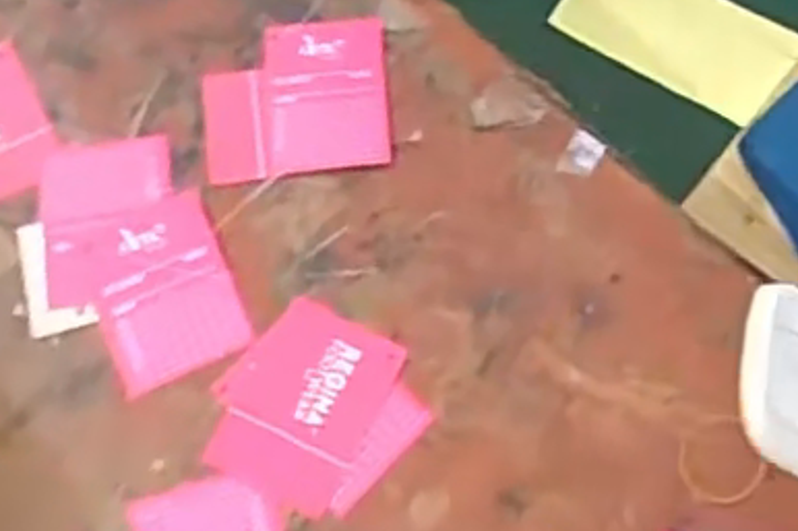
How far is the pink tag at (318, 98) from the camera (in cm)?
53.4
